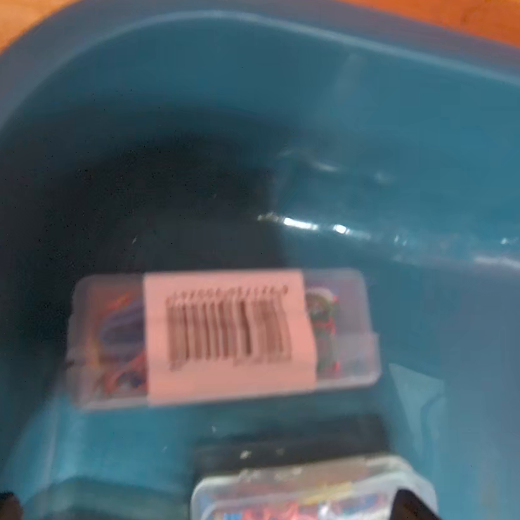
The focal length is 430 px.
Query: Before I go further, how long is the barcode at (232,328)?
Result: In the real world, the longest dimension of the barcode at (232,328) is about 2.6 cm.
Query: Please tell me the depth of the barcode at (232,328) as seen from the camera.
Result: Seen from the camera, the barcode at (232,328) lies at a depth of 9.1 cm.
